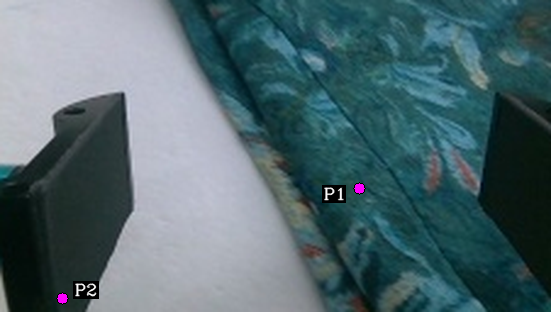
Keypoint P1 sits 5.4 inches from the camera.
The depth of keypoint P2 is 2.8 inches.
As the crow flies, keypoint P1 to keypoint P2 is 3.3 inches.
